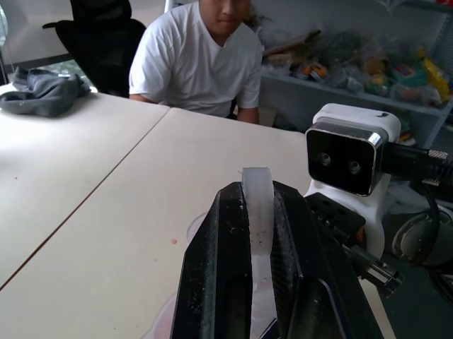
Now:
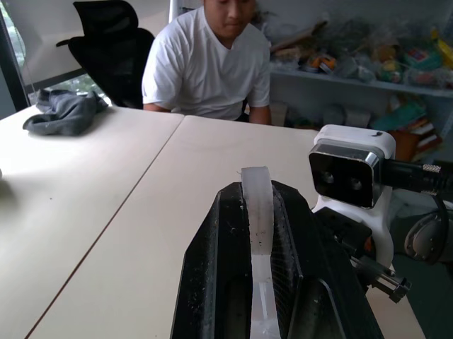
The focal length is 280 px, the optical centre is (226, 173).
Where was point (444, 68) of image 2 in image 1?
[429, 86]
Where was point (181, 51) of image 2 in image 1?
[172, 44]
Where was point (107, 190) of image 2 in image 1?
[79, 174]
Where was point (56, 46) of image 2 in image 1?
[43, 28]
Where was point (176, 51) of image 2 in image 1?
[167, 44]
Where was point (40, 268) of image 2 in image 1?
out of view
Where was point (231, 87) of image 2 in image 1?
[220, 85]
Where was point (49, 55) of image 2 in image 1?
[34, 36]
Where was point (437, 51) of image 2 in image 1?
[423, 69]
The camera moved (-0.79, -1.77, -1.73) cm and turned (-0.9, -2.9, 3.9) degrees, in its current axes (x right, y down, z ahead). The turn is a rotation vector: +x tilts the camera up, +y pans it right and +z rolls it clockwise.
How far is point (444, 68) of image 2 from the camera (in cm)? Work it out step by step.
Match in image 1: (429, 86)
Lens distortion: too large to triangulate
Depth by eye ≈ 132.9 cm
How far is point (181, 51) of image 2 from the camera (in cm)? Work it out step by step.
Match in image 1: (172, 44)
Lens distortion: small
Corrected for the turn = (172, 44) rotated by (0.9, 2.9, -3.9) degrees = (177, 43)
Shift in y = 43 - 51 = -8 px, too small to triangulate
Depth by eye ≈ 88.3 cm
